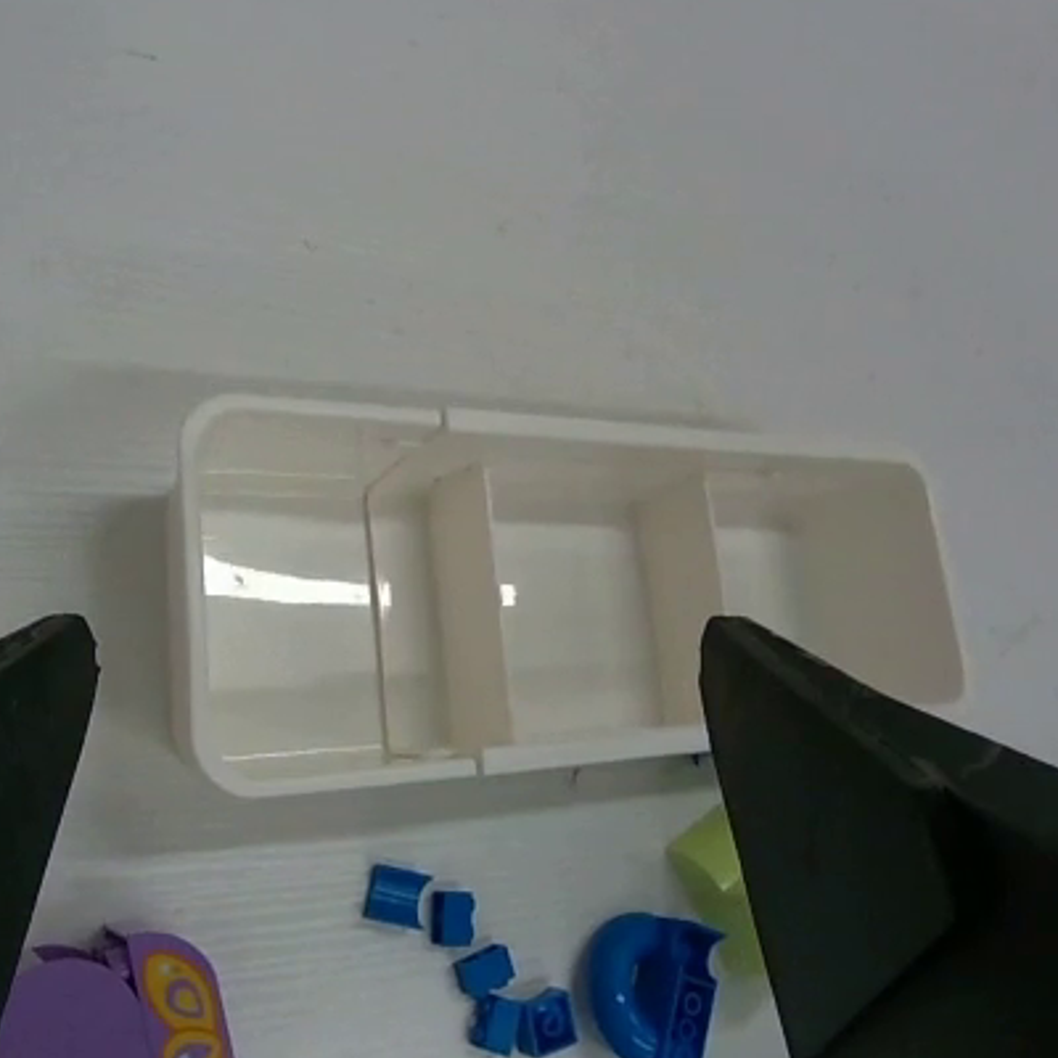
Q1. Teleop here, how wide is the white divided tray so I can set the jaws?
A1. 98 mm.

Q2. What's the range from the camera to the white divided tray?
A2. 334 mm.

